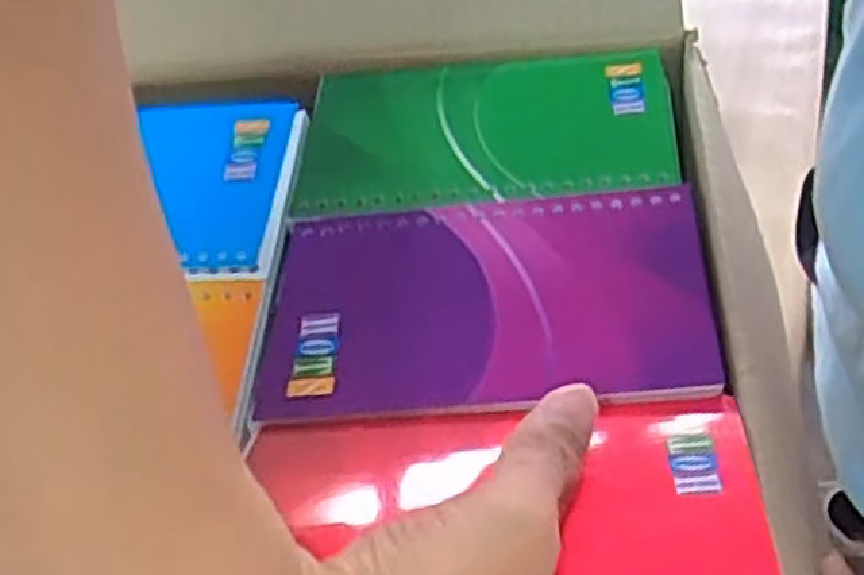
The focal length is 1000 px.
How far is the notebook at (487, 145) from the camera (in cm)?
35.9
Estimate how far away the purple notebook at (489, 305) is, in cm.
29.9
